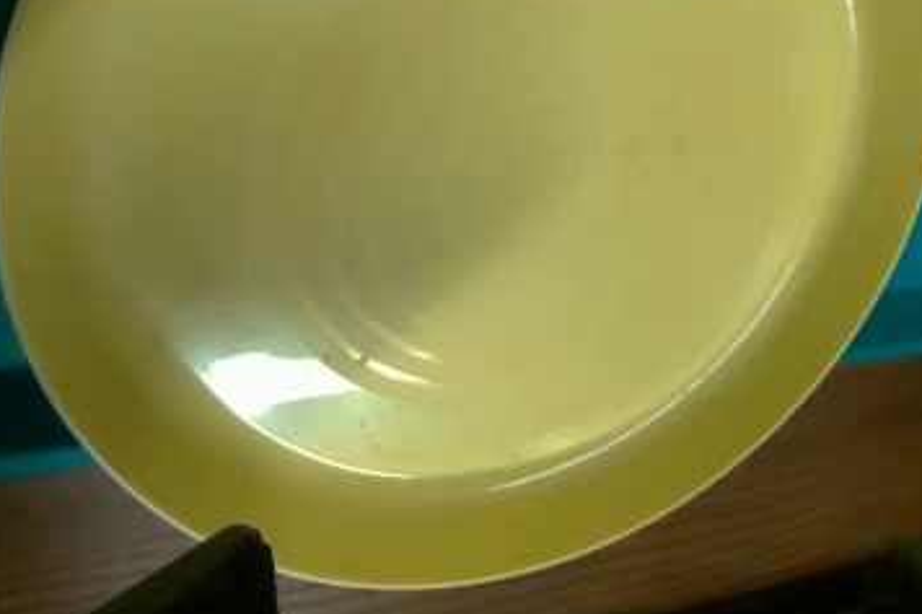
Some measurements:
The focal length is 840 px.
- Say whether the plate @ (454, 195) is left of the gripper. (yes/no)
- Yes.
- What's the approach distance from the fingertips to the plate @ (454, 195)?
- Around 9.2 centimetres forward.
